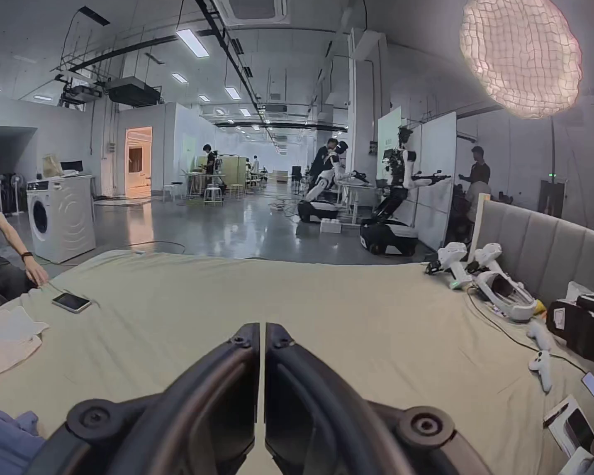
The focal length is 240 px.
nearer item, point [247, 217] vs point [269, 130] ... point [247, 217]
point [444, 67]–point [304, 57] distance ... 14.3ft
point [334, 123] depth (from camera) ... 22.3ft
